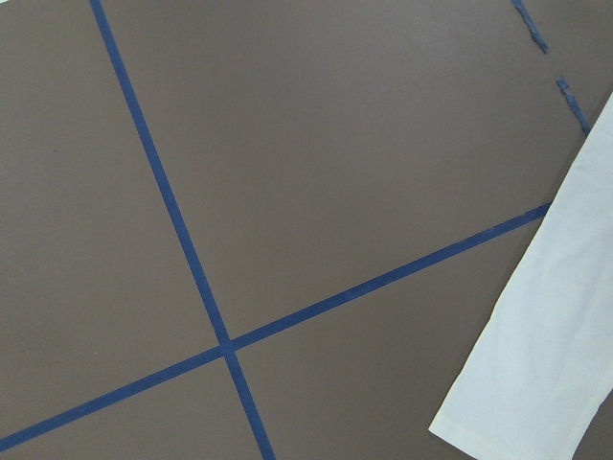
What is the depth value of pixel (396, 23)?
Options: 17.8 in | 29.3 in | 10.8 in
17.8 in

Estimate, in the real 3D scene, the distance from pixel (453, 33) to pixel (396, 23).
Options: 3.7 in | 2.3 in | 9.0 in | 5.7 in
2.3 in

Would you say pixel (484, 176) sits under 10 in away from the camera?
Options: Yes | No
No

What's the z-distance of pixel (453, 33) from the camera?
Options: 37.8 in | 17.8 in | 3.9 in | 8.4 in
17.8 in

Pixel (460, 273) is how far from the camera?
Options: 16.2 in | 29.1 in
16.2 in

I want the one farther from the camera, pixel (81, 363) or pixel (527, 47).
Options: pixel (527, 47) | pixel (81, 363)
pixel (527, 47)

Need depth of pixel (363, 122) from the camera.
Options: 8.1 in | 17.0 in | 3.8 in | 36.0 in
17.0 in

